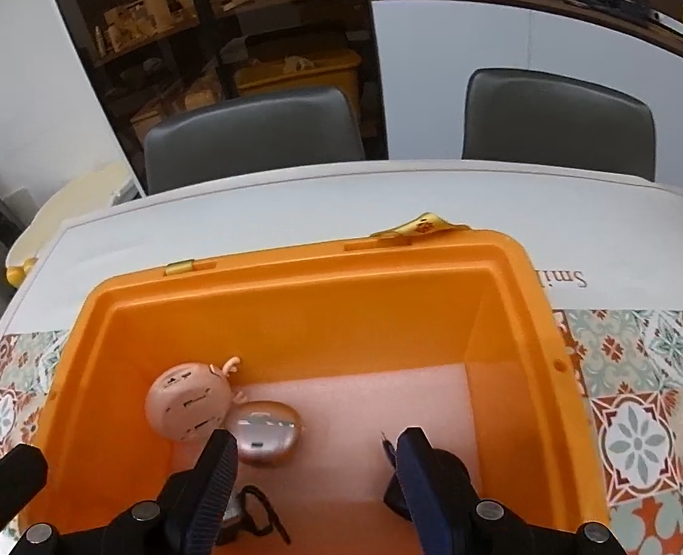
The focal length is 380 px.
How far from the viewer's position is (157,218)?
56.2 centimetres

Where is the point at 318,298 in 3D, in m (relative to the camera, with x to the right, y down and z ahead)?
(-0.015, 0.013, 0.238)

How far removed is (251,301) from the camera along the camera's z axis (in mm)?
239

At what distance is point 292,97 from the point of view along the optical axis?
0.561m

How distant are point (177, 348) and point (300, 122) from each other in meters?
0.426

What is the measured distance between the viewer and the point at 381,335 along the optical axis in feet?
0.877

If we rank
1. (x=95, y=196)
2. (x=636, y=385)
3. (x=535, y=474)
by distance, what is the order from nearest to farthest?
(x=535, y=474), (x=636, y=385), (x=95, y=196)

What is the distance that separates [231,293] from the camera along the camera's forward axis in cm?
23.3

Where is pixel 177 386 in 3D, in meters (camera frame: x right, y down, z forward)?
(-0.118, 0.076, 0.247)

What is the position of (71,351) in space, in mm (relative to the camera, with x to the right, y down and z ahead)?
(-175, 41, 199)

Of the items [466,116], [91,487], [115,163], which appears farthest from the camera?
[115,163]

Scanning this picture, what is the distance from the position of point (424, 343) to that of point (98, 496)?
25.5 cm

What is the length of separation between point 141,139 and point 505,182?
3.818 feet

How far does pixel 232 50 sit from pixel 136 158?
1.732 ft

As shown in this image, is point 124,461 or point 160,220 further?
point 160,220

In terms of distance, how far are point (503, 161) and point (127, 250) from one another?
608 mm

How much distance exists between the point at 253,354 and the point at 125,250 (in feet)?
1.221

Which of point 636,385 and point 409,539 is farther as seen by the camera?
point 636,385

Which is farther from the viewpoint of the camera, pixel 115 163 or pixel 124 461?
pixel 115 163

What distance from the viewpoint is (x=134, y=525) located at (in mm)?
59

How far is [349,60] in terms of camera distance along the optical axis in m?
1.027

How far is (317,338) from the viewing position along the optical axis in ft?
0.880

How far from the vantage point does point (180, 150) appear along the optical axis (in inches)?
23.42
